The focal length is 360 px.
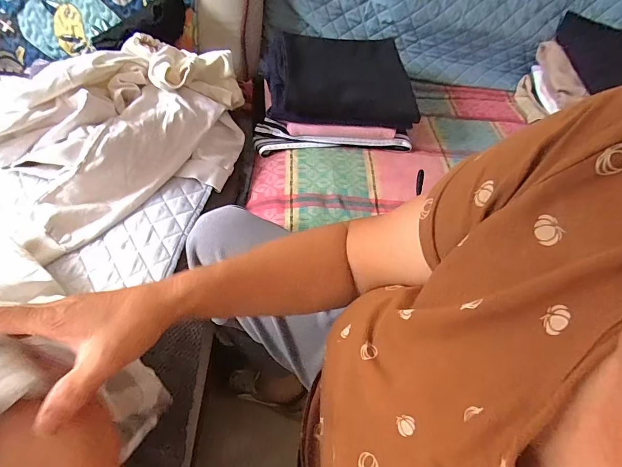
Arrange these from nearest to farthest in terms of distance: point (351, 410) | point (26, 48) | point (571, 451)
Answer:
point (571, 451) → point (351, 410) → point (26, 48)

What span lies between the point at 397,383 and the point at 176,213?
46.4 centimetres

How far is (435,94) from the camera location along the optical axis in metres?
0.92

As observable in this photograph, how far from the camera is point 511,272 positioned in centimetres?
21.5

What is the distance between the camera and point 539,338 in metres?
0.20

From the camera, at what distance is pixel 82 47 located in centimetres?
81.0

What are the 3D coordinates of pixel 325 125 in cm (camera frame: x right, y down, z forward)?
(2.6, -21.2, 71.9)

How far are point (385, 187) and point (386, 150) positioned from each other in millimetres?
94

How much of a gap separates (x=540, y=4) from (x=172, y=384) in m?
1.11

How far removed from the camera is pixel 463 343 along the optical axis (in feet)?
0.79

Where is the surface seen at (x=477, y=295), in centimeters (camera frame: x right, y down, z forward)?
(9.9, 3.7, 22.5)

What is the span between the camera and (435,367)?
25.6 cm

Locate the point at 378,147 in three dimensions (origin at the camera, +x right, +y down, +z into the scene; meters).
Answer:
(0.136, -0.175, 0.755)

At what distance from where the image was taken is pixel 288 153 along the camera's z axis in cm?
74.1

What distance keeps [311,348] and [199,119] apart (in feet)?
1.47

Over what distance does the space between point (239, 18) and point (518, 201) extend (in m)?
0.78

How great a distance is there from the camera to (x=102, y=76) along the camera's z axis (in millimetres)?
564

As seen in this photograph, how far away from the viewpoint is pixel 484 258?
0.757ft

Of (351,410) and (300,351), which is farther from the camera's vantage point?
(300,351)

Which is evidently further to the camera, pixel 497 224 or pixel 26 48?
pixel 26 48

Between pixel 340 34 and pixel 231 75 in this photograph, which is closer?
pixel 231 75

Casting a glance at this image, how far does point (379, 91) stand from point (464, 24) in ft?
1.21

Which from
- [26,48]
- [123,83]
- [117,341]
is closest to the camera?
[117,341]
